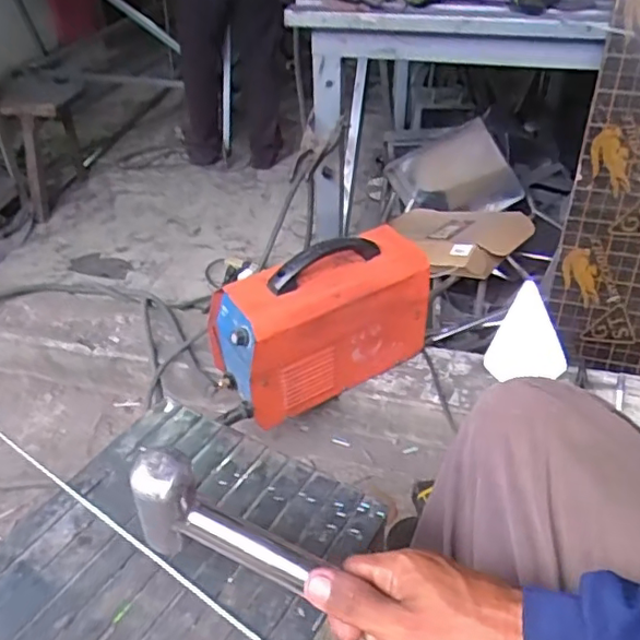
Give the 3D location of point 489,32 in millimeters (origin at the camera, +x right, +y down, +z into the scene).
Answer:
(257, -435, 939)

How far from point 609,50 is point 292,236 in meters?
1.268

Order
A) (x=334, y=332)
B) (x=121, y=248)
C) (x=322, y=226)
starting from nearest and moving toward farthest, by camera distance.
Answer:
(x=334, y=332), (x=322, y=226), (x=121, y=248)

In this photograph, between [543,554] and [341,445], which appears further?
[341,445]

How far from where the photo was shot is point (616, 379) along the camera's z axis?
1027 mm

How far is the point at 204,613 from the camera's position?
1.470ft

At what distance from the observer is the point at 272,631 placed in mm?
436

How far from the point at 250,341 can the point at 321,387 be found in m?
0.164

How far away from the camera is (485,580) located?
0.362m

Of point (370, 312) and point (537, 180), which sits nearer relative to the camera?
point (370, 312)

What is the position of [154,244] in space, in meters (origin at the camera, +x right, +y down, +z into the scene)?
(-0.546, -0.250, 2.050)

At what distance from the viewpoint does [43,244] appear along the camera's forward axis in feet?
6.725

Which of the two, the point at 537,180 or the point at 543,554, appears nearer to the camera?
the point at 543,554

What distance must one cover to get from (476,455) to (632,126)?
28.65 inches

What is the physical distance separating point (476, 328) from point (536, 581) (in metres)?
1.003

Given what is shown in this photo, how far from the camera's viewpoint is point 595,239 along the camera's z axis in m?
1.037

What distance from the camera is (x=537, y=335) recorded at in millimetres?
1007

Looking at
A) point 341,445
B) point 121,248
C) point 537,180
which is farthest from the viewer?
point 121,248

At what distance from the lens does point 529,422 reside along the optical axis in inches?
17.67

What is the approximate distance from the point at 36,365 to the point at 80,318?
4.58 inches

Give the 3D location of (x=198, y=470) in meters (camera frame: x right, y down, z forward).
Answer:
(-0.109, 0.134, 0.555)

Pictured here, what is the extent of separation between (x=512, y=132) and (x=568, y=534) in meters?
1.669

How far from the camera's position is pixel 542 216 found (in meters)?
1.645
